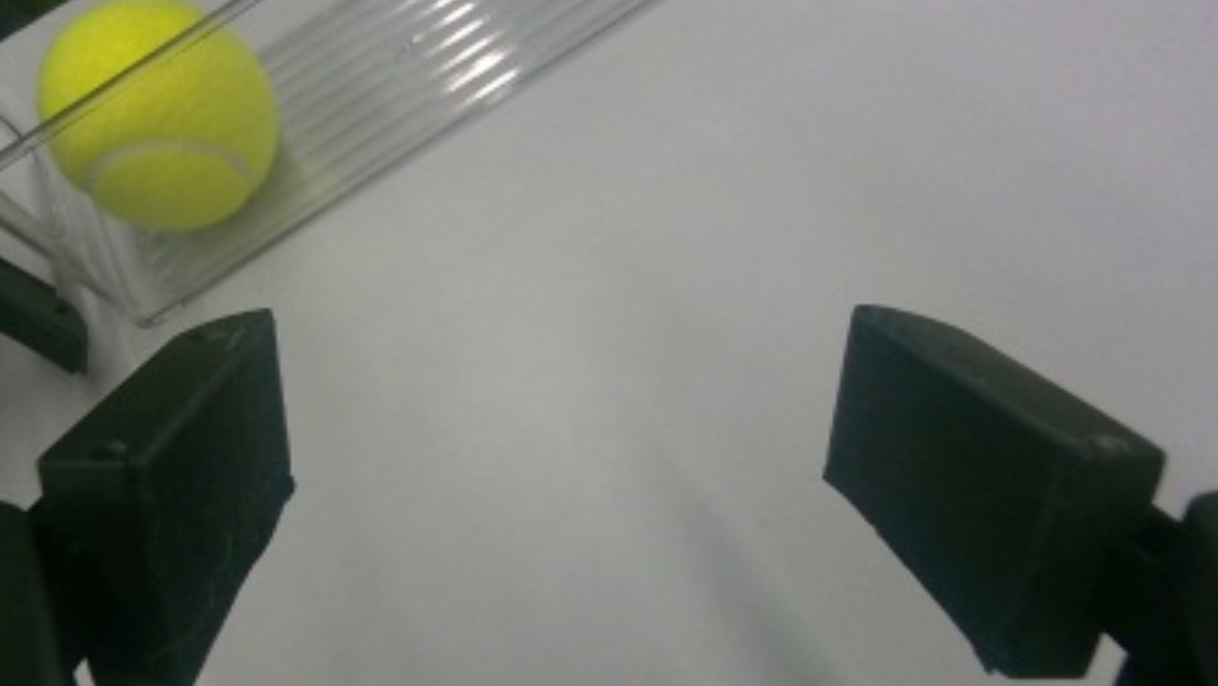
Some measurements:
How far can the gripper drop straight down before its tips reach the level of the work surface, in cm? Roughly 7.4 cm.
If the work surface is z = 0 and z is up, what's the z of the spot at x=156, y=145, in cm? Roughly 4.8 cm.
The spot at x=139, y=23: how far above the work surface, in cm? Roughly 6.7 cm.
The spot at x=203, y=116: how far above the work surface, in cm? Roughly 4.7 cm.
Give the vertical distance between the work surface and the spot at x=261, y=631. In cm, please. Roughly 0.0 cm.
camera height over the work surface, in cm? Roughly 17.6 cm.
